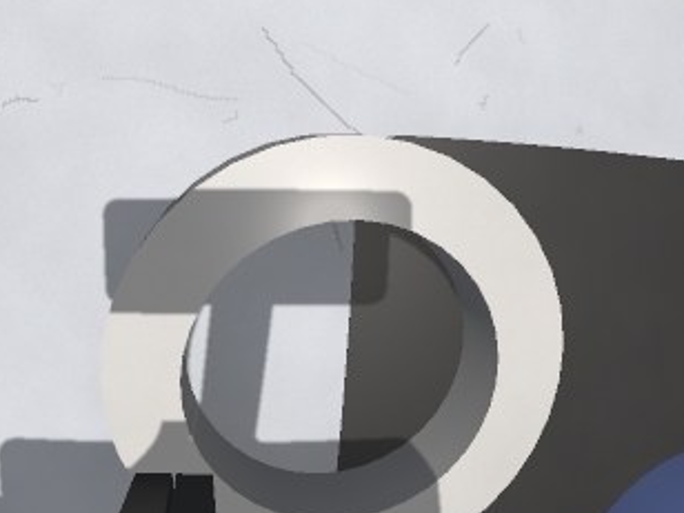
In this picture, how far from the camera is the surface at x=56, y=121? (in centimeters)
14.4
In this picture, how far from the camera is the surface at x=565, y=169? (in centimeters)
17.2
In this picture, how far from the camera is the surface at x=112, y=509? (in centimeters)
16.7
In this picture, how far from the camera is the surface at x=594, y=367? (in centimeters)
18.6
